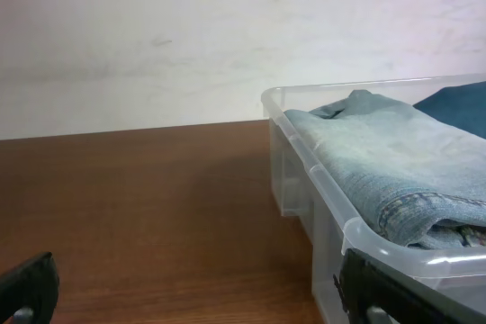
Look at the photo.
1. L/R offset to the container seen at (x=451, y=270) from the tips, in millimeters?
right by 121mm
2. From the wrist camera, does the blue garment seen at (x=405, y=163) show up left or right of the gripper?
right
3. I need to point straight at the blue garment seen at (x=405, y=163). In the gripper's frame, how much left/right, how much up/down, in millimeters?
right by 149mm, down by 21mm
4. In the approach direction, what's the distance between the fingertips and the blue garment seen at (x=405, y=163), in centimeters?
roughly 11.9cm
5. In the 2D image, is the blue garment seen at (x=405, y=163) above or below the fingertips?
above
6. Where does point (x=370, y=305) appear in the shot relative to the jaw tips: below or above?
below
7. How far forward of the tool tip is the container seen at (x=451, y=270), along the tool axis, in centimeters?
roughly 3.2cm
